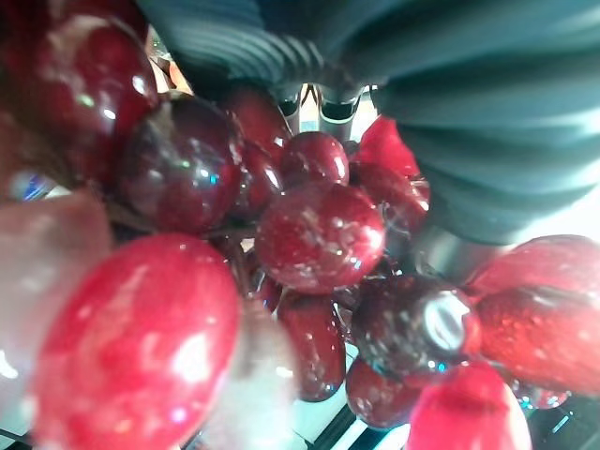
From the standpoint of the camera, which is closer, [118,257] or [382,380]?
[118,257]

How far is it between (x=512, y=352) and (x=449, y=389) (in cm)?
1.9

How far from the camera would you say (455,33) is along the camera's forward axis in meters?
0.04

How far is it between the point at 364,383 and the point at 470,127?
0.08 m

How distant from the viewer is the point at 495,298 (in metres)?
0.08

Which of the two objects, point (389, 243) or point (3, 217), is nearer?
point (3, 217)

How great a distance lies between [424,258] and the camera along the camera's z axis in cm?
8.3

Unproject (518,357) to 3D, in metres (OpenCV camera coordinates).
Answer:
(0.054, 0.029, 0.074)

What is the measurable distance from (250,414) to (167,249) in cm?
4.4

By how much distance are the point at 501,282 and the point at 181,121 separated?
0.303ft

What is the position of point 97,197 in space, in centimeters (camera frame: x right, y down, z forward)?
(-4.8, -1.0, 6.8)

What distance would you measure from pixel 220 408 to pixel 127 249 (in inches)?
1.65

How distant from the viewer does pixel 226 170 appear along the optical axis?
0.227ft

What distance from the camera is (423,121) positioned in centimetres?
5.8

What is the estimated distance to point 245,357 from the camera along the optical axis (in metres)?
0.07

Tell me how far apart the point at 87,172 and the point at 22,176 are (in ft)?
0.04

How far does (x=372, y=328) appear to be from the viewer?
79 mm

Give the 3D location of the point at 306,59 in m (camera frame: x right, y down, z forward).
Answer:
(0.000, -0.044, 0.071)

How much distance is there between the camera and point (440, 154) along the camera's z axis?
0.197ft

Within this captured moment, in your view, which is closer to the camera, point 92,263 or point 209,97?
point 92,263

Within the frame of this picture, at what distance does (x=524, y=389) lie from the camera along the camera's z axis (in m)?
0.08
